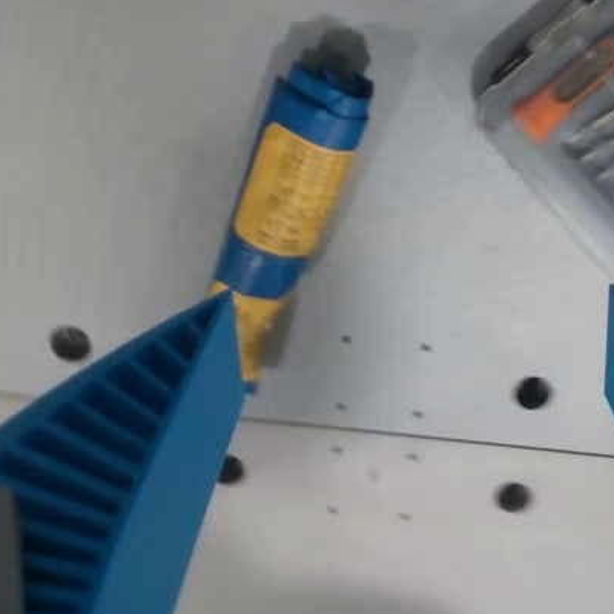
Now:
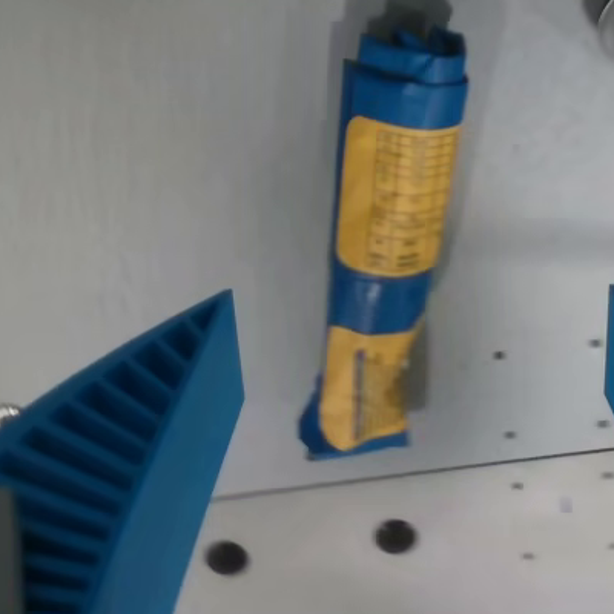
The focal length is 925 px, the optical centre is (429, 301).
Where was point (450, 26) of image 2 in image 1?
[365, 73]
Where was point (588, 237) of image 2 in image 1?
[438, 262]
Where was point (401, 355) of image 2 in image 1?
[266, 318]
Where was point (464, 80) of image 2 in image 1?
[365, 118]
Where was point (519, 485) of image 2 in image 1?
[338, 450]
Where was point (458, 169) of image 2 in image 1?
[347, 183]
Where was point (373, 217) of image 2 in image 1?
[270, 203]
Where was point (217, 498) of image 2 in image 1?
hidden
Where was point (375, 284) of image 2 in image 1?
[258, 256]
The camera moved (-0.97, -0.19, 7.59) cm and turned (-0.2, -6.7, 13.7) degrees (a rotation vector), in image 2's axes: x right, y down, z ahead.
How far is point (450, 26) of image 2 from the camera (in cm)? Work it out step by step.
Same point in image 1: (365, 73)
Lens distortion: small
Corrected for the turn = (365, 73) rotated by (0.2, 6.7, -13.7) degrees = (420, 79)
Disparity in y = 79 - 26 = 53 px
Pixels from centre = 79 - 301 = -222 px
Depth = (focal length * move down - pixels from centre * move ahead) / disparity = (925 * (-0.19) - (-222) * 7.59) / 53 = (-175.75 - (-1684.98)) / 53 = 1509.23 / 53 = 28.5 cm
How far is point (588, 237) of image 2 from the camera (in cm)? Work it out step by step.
Same point in image 1: (438, 262)
Lens distortion: small
Corrected for the turn = (438, 262) rotated by (0.2, 6.7, -13.7) degrees = (536, 245)
Disparity in x = 536 - 588 = -52 px
Pixels from centre = 536 - 429 = 107 px
Depth = (focal length * move right - pixels from centre * move ahead) / disparity = (925 * (-0.97) - 107 * 7.59) / (-52) = (-897.25 - 812.13) / (-52) = -1709.38 / (-52) = 32.9 cm
